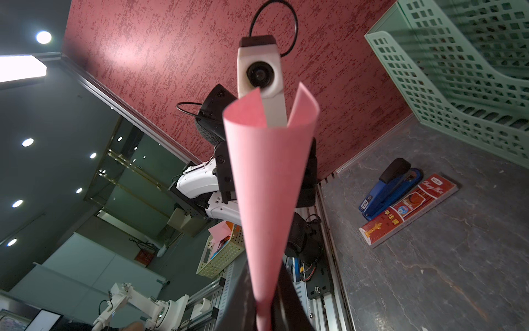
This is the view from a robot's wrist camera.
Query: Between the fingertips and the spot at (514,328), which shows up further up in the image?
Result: The fingertips.
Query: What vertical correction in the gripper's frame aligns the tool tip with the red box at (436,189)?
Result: Down 4.8 inches.
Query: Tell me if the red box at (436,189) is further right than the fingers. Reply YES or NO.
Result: YES.
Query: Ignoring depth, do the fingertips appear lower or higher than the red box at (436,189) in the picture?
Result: Lower.
